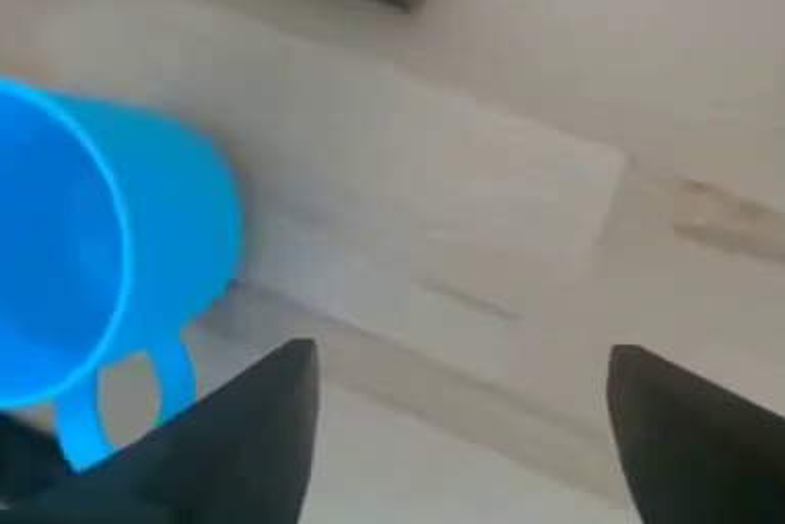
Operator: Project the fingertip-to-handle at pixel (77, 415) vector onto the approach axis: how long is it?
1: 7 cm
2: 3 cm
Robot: 1
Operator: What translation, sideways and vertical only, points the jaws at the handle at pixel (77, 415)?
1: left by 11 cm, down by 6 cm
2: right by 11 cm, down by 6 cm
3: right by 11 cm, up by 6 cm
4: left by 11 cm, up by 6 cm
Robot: 1
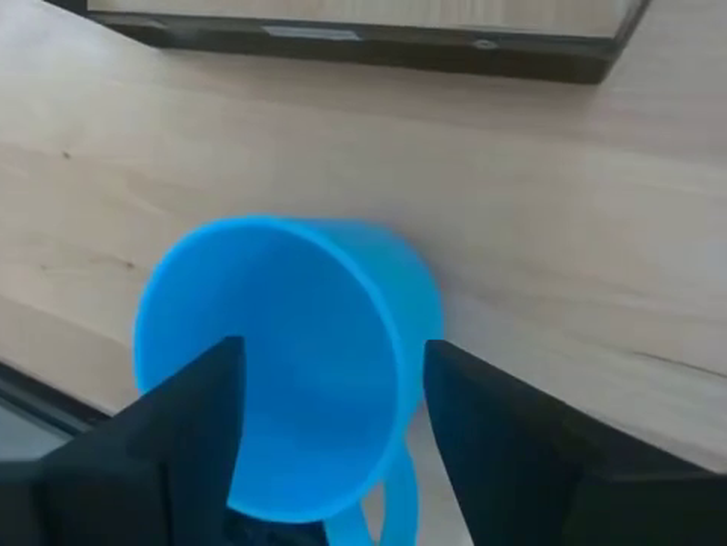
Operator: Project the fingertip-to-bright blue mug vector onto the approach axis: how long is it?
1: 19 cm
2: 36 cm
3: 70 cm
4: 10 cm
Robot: 4
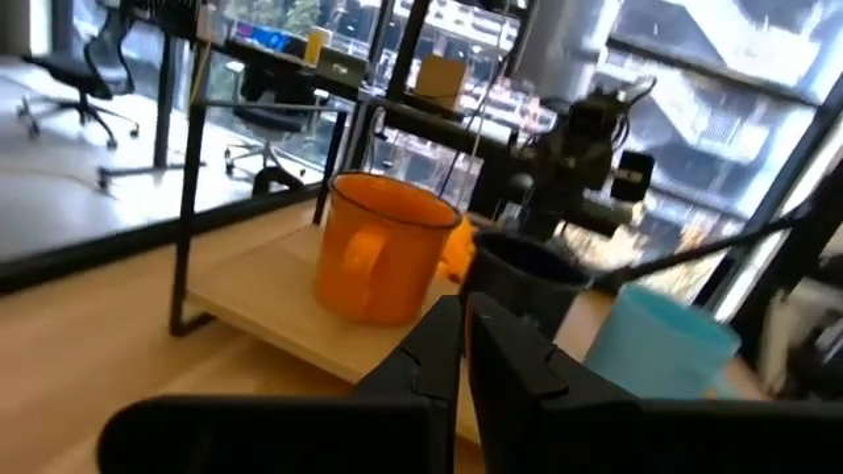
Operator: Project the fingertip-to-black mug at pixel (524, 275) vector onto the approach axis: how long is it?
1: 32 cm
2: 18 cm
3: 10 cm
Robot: 2
